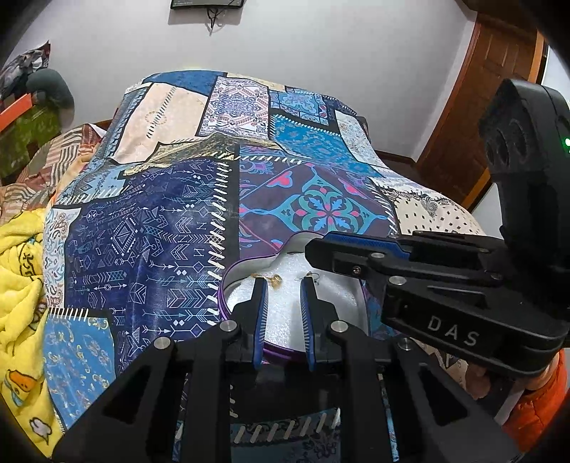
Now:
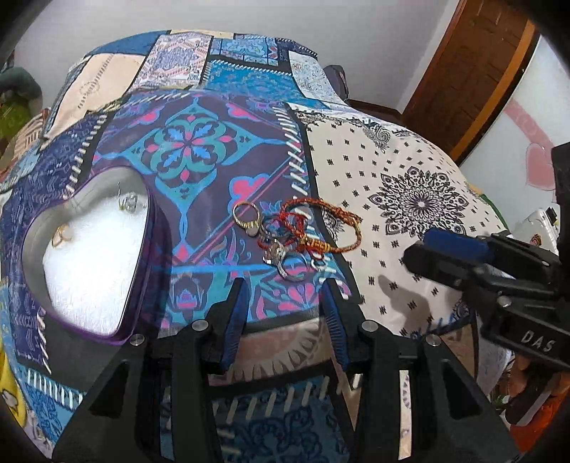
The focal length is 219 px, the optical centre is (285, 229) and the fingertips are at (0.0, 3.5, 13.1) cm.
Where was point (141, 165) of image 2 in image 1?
[293, 226]
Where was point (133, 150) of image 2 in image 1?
[282, 210]
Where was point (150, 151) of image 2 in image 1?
[300, 215]
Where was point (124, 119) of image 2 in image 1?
[255, 175]
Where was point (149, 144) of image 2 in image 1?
[296, 208]
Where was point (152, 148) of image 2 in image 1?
[300, 213]
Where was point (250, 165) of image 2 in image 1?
[372, 235]
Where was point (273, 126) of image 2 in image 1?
[376, 203]
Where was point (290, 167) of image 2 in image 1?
[392, 236]
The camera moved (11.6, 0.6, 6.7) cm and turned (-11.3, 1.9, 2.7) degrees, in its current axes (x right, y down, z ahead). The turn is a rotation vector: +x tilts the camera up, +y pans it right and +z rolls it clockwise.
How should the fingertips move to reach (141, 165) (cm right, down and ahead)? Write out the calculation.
Match in image 1: (293, 226)
Lens distortion: too large to triangulate
Depth: about 14.0 cm
Right of the camera: about -11.4 cm
Down from the camera: about -5.1 cm
From the fingertips = (right, down, depth) - fingertips = (-11.4, -5.1, 14.0) - (0.0, 3.5, 13.1) = (-11.4, -8.6, 0.9) cm
Would closing now pinch that exact spot? no
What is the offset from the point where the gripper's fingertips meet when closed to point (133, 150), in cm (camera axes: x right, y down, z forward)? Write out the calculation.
Match in image 1: (282, 210)
Lens distortion: too large to triangulate
Depth: about 14.2 cm
Right of the camera: about -12.8 cm
Down from the camera: about -6.7 cm
From the fingertips = (right, down, depth) - fingertips = (-12.8, -6.7, 14.2) - (0.0, 3.5, 13.1) = (-12.8, -10.2, 1.1) cm
Would closing now pinch that exact spot? no
